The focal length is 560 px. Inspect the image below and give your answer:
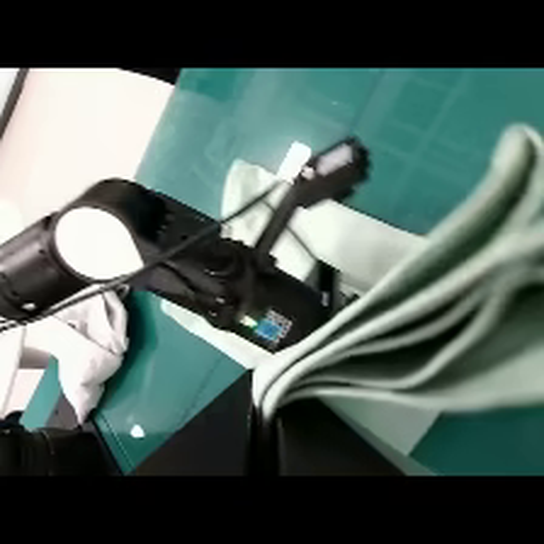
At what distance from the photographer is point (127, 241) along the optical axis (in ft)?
1.21

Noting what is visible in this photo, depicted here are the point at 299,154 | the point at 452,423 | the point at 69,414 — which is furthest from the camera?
the point at 69,414

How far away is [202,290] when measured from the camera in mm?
383

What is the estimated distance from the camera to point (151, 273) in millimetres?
379

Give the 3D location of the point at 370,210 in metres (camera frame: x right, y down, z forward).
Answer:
(0.127, -0.087, 0.527)

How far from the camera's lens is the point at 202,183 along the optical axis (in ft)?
2.40

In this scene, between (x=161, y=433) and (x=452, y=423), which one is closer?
(x=452, y=423)

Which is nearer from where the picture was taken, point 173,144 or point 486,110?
point 486,110

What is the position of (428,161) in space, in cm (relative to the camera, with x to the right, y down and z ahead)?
(17.0, -12.4, 49.1)

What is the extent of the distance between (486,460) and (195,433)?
1.169ft

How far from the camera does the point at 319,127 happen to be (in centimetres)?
59.6

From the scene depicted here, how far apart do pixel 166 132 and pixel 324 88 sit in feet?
0.97

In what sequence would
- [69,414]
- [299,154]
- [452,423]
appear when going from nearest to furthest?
1. [452,423]
2. [299,154]
3. [69,414]

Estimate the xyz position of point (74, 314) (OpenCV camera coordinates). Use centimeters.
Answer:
(-23.2, 1.8, 80.0)

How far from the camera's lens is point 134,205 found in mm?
373

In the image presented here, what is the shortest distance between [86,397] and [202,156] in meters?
0.37

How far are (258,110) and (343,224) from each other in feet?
0.73

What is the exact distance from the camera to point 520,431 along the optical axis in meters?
0.40

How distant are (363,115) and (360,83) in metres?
0.04

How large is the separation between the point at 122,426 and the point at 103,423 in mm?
49

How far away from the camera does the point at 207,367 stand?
2.134ft

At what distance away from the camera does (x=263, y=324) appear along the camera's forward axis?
39.3 centimetres

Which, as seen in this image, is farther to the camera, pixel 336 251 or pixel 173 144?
pixel 173 144
